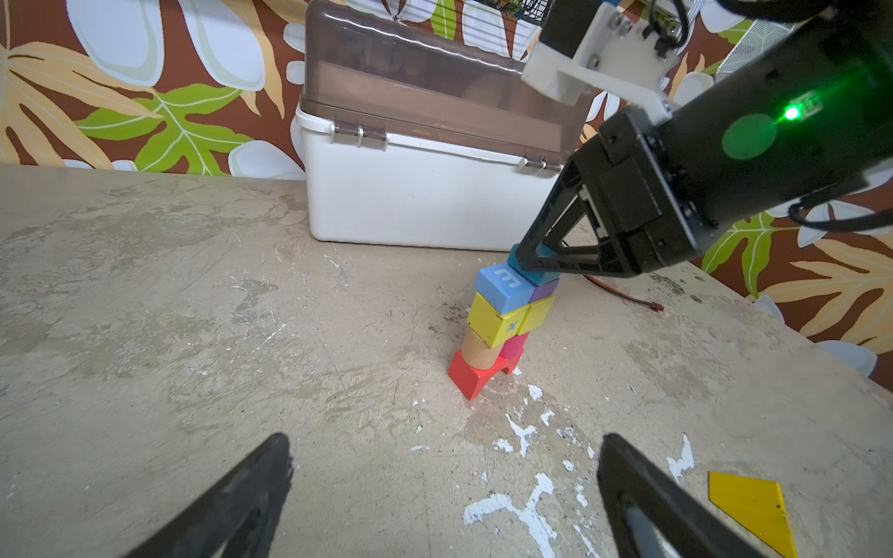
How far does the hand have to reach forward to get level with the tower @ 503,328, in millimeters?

119 millimeters

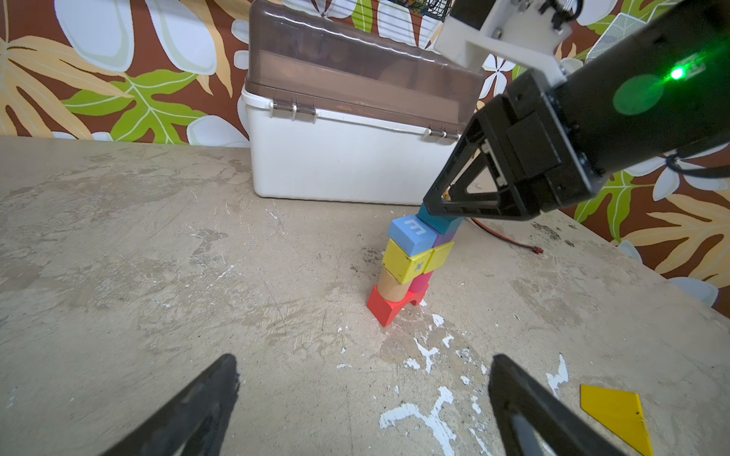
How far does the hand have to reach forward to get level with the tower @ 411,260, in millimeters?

117 millimeters

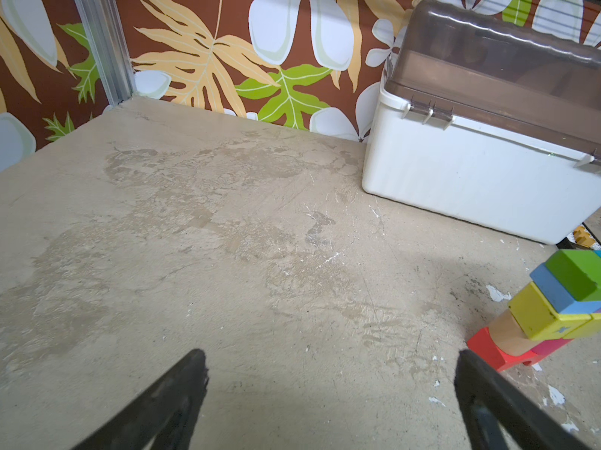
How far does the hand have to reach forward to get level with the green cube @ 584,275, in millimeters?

63 millimeters

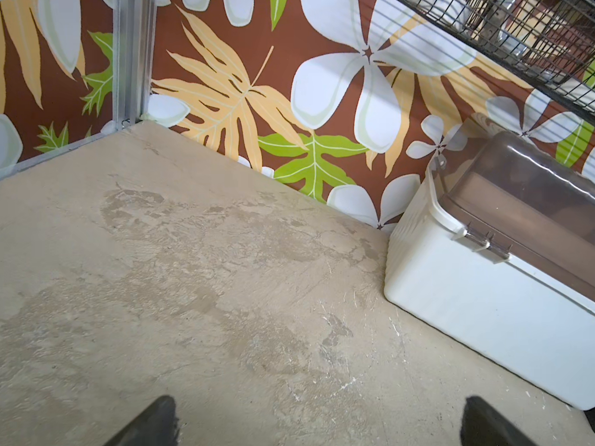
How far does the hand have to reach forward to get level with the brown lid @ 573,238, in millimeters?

199 millimeters

